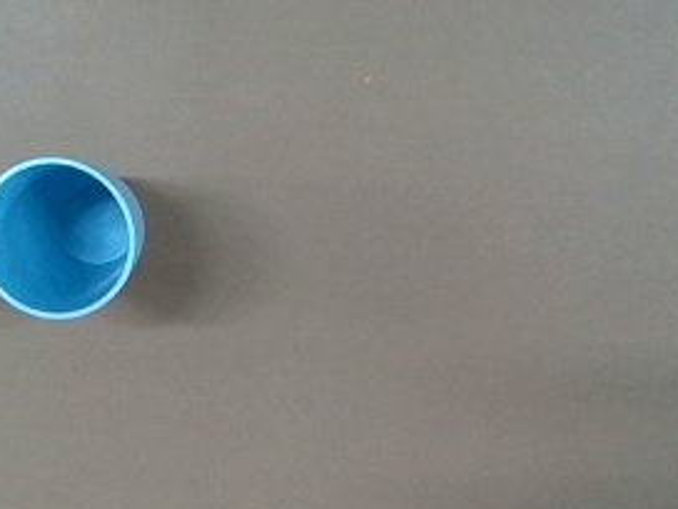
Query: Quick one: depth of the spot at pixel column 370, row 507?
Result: 598 mm
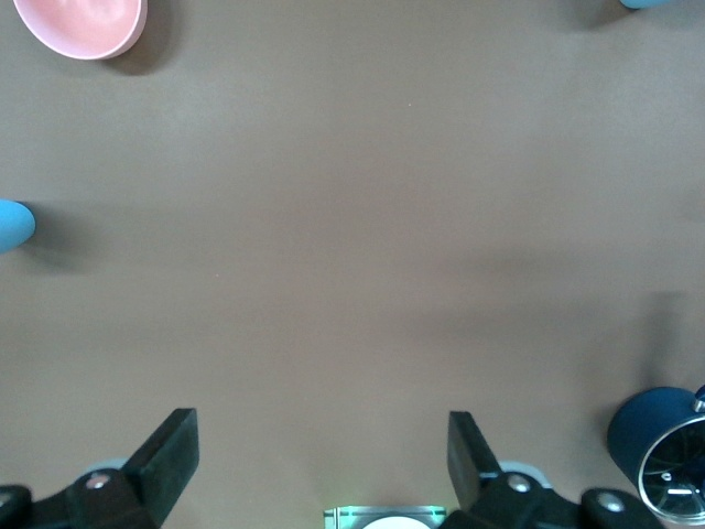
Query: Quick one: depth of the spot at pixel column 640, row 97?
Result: 527 mm
